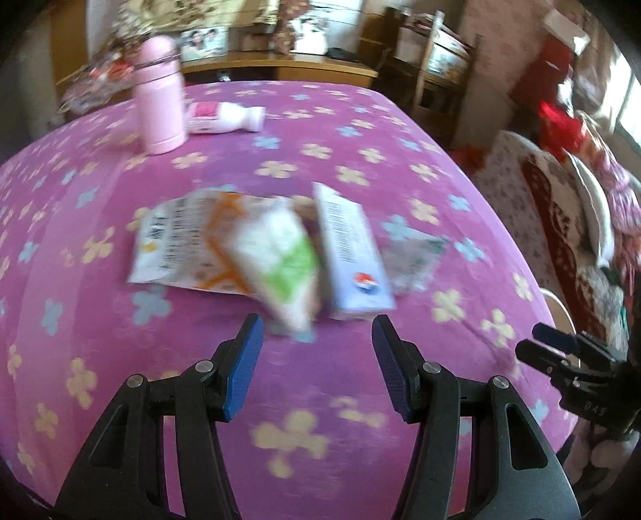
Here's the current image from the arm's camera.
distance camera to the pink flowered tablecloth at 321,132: 35 cm
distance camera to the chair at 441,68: 93 cm
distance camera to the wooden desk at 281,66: 95 cm
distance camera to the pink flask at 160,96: 21 cm
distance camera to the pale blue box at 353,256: 19 cm
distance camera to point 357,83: 110 cm
